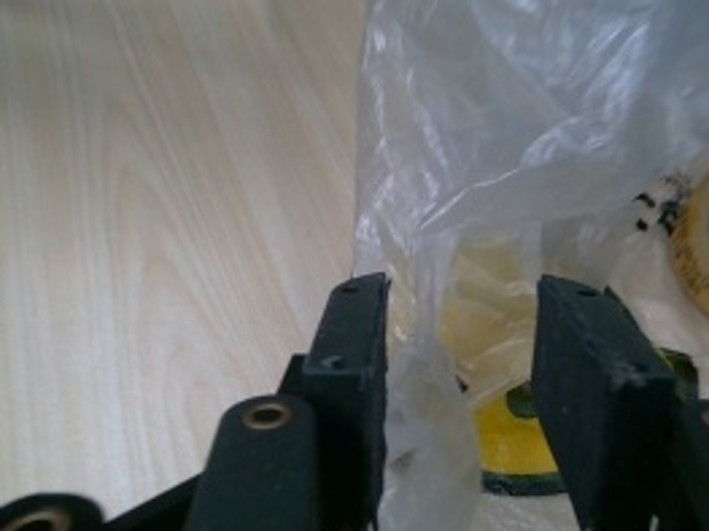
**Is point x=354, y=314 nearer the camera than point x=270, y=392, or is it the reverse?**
Point x=354, y=314 is nearer the lens.

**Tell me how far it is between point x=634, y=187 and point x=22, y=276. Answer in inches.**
I'd say 8.1 inches.

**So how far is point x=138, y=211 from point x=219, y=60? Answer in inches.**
approx 3.2 inches

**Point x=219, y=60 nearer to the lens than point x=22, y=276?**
no

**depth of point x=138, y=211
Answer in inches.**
Somewhere near 8.5 inches.

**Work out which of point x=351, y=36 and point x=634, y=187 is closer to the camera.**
Pretty sure it's point x=634, y=187.

